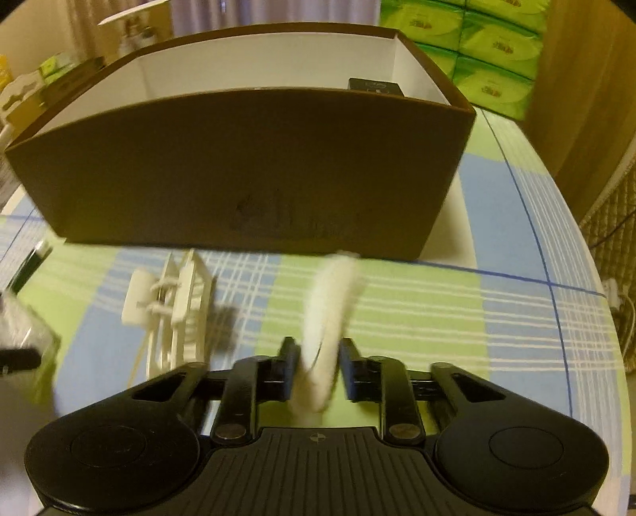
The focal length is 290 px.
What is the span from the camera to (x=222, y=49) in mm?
272

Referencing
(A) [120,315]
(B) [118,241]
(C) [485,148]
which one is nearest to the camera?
(A) [120,315]

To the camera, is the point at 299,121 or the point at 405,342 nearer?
the point at 299,121

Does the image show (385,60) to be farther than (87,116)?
Yes

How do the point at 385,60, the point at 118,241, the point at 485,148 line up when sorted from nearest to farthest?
1. the point at 118,241
2. the point at 385,60
3. the point at 485,148

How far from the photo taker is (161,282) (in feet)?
0.480

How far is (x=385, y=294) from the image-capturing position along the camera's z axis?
194 millimetres

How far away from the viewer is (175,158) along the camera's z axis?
0.144m

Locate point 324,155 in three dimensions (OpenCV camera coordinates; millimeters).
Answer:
(3, -59, 140)

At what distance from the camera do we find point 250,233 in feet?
0.641

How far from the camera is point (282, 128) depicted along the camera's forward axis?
0.128m

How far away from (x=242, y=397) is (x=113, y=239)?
219mm

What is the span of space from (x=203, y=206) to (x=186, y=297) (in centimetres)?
6.7

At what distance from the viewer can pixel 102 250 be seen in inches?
8.51

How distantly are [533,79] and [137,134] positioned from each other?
1.696 ft

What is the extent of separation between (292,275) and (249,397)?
13.5 centimetres

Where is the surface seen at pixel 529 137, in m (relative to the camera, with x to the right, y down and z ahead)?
(0.491, -0.319, 0.506)

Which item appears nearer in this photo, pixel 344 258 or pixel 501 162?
pixel 344 258

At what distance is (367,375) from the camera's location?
3.99 inches

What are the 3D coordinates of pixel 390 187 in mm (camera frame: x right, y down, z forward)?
(39, -47, 153)

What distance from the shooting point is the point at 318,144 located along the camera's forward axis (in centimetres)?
13.5

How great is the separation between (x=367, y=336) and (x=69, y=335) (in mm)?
223

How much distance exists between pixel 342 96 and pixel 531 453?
139 mm
